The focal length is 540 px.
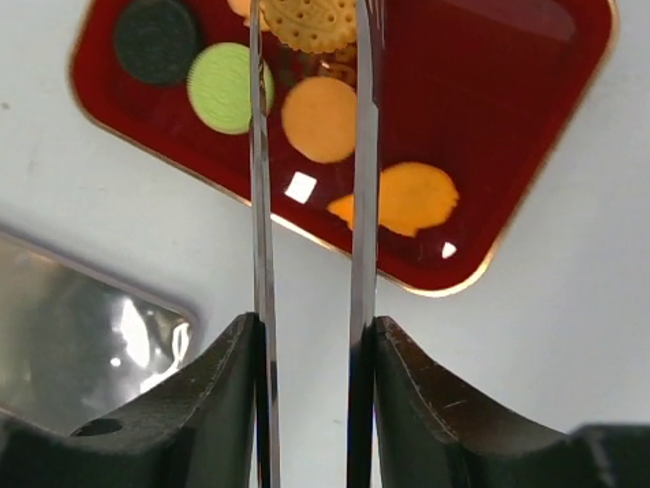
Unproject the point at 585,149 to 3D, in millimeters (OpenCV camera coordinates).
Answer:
(131, -47, 271)

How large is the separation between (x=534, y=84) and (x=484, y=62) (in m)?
0.027

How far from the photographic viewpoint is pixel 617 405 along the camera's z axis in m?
0.285

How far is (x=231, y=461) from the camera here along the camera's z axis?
0.322ft

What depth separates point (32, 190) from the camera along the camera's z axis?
31.1 centimetres

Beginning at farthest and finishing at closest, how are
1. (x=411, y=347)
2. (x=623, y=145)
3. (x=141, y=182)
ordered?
1. (x=141, y=182)
2. (x=623, y=145)
3. (x=411, y=347)

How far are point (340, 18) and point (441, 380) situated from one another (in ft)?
0.523

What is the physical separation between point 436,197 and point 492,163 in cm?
3.7

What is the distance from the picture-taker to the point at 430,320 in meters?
0.292

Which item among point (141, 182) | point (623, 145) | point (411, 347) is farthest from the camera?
point (141, 182)

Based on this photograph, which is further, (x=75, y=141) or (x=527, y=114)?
(x=75, y=141)

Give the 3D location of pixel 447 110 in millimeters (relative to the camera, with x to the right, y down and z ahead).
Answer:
(62, -68, 274)

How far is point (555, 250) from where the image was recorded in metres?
0.279

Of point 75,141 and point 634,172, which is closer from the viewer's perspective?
point 634,172

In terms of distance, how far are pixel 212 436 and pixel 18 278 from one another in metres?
0.288

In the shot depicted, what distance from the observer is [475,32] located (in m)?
0.268

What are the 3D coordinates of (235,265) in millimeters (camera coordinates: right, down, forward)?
(-51, 13, 302)

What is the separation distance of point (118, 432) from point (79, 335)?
27.6 centimetres

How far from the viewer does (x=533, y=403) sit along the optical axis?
29.1cm

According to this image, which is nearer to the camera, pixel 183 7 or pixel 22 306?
pixel 183 7

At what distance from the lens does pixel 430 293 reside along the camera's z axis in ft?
0.893

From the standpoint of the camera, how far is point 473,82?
0.271 m

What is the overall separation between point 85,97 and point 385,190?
6.50 inches
